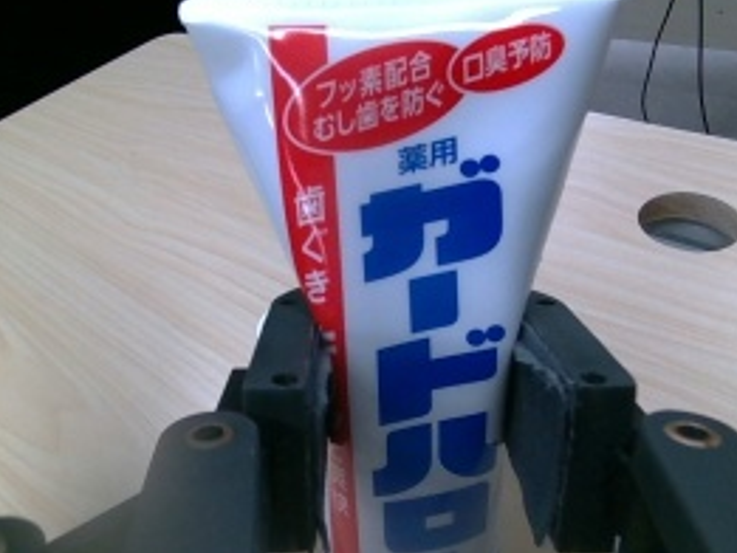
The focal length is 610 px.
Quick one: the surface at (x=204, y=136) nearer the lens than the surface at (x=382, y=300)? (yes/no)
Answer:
no
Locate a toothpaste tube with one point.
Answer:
(x=424, y=244)
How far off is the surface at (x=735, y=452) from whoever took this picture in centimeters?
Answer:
6.7 centimeters
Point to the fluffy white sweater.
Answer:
not in view
